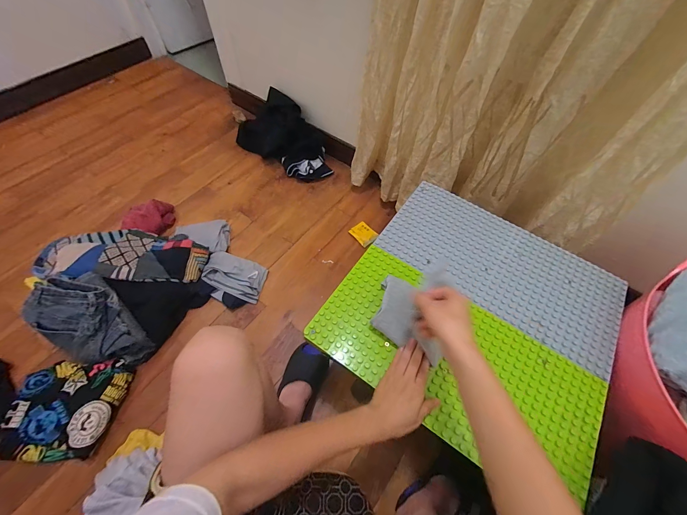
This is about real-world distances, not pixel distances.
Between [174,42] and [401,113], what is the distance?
59.64 inches

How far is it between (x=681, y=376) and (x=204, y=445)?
2.441 ft

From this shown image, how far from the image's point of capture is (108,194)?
3.626 ft

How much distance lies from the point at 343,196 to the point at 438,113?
0.492 metres

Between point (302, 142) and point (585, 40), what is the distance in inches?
35.56

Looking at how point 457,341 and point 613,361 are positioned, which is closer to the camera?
point 457,341

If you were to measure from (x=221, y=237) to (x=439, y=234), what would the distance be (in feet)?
2.326

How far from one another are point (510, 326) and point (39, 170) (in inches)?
66.54

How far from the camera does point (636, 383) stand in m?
0.499

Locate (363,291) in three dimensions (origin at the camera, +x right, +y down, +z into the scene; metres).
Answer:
(0.041, 0.070, 0.608)

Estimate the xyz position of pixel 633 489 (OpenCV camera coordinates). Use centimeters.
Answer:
(39.7, 31.7, 39.9)

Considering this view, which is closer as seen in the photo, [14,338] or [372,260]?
[372,260]

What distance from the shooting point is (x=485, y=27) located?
1.820 feet

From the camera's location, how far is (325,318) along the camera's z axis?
57.3 centimetres

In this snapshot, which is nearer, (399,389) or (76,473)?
(399,389)

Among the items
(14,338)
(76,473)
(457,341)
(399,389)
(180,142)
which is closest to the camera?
(457,341)

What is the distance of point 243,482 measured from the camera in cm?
33.8

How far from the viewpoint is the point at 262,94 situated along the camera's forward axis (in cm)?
116.3

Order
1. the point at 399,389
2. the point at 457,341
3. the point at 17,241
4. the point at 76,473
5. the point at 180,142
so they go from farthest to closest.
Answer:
the point at 180,142, the point at 17,241, the point at 76,473, the point at 399,389, the point at 457,341

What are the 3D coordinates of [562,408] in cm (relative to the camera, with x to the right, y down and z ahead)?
(37.8, 26.1, 50.2)

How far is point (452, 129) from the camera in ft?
2.421

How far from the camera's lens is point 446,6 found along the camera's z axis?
632 millimetres

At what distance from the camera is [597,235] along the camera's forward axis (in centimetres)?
71.3
